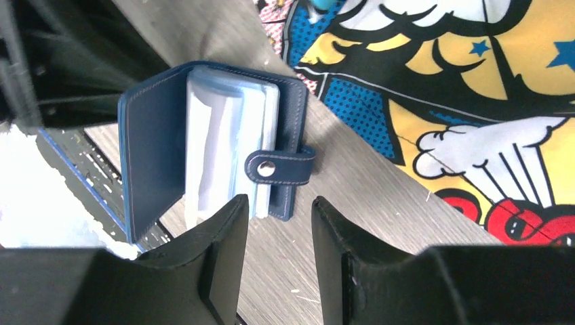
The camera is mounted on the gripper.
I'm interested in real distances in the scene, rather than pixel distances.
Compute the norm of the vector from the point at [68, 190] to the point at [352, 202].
Measured in 3D, the distance from the point at [68, 190] to the point at [352, 202] is 0.375 meters.

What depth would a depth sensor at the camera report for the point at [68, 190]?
The point at [68, 190] sits 0.377 meters from the camera.

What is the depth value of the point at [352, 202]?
The camera sees the point at [352, 202] at a depth of 0.189 meters.

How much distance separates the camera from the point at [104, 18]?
The depth of the point at [104, 18] is 0.157 meters.

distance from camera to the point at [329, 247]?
In this image, the depth of the point at [329, 247] is roughly 0.089 meters.

